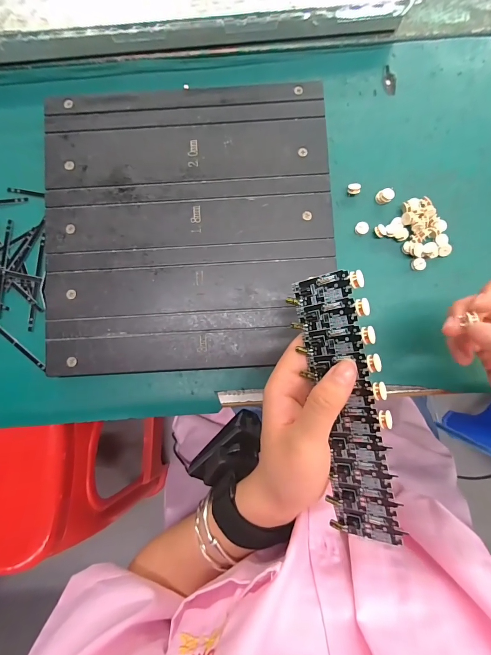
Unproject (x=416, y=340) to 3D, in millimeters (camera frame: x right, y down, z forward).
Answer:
(146, 11, 270)

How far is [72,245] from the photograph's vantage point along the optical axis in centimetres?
25.1

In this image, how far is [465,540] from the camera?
0.699 feet

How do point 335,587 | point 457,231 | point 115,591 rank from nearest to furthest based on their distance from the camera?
1. point 335,587
2. point 115,591
3. point 457,231

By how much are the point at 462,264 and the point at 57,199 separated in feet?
1.092

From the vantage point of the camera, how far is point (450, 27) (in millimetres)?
274

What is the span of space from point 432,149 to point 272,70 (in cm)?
15.4

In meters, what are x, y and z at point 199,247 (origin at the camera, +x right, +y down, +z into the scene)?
(-0.036, -0.063, 0.250)

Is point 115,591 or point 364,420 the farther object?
point 115,591

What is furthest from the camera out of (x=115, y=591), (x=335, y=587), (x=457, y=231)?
(x=457, y=231)

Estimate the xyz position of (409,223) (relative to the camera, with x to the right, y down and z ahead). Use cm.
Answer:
(13.2, -8.3, 25.5)

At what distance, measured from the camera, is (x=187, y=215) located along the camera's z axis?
0.827 feet

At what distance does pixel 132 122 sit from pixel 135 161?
0.110 ft

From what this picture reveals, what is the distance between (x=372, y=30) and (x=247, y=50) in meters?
0.109

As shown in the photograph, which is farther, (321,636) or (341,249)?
(341,249)

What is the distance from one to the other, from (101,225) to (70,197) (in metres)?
0.034

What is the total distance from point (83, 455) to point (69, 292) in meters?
0.414

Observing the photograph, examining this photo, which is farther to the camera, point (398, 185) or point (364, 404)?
point (398, 185)

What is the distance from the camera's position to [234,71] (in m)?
0.277

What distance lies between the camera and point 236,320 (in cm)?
24.5

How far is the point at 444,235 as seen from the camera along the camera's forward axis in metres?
0.260

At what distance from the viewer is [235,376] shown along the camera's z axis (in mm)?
256

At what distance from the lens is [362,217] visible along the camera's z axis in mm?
266
